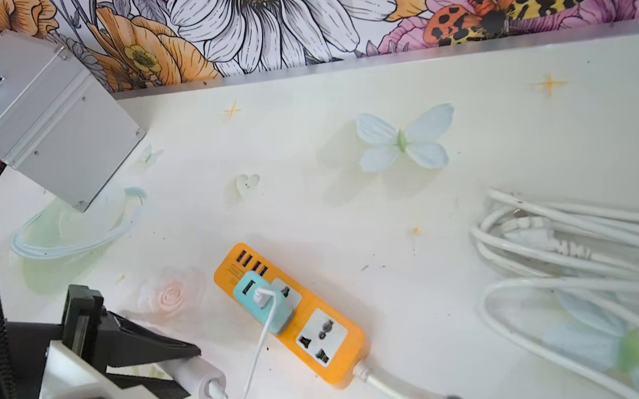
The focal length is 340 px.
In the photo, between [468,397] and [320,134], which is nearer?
[468,397]

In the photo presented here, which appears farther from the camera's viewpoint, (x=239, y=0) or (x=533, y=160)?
(x=239, y=0)

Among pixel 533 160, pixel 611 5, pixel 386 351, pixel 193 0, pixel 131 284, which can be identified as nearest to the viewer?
pixel 386 351

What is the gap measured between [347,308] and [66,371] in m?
0.229

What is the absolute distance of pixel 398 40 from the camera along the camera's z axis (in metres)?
0.493

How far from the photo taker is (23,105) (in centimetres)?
38.4

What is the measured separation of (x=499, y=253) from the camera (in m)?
0.313

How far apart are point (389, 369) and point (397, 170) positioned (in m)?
0.190

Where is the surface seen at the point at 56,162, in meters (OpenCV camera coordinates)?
(-0.373, -0.049, 0.434)

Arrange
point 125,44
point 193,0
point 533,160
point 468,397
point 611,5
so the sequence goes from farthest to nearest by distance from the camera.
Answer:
point 125,44, point 193,0, point 611,5, point 533,160, point 468,397

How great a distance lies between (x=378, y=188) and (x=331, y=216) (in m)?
0.058

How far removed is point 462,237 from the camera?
0.336m

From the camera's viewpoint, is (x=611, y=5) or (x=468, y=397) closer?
(x=468, y=397)

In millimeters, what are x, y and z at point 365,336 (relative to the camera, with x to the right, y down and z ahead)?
(35, 104, 281)

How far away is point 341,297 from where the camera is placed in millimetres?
332

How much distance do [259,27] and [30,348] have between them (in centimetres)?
45.9

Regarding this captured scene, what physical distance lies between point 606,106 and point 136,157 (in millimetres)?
580

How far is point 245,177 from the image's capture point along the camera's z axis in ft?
1.437

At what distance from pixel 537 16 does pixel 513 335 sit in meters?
0.349

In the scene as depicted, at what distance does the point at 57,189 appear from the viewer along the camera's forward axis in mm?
446

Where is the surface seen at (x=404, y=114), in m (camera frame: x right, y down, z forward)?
(0.095, -0.091, 0.424)

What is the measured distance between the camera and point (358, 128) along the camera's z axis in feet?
1.413

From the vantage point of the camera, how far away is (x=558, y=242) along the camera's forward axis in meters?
0.290
